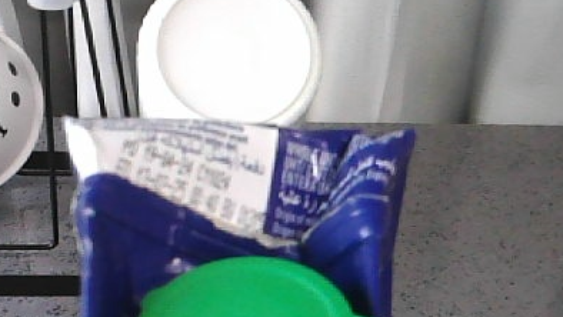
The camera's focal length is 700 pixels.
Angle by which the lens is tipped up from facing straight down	59 degrees
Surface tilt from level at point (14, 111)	87 degrees
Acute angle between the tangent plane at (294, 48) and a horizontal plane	46 degrees
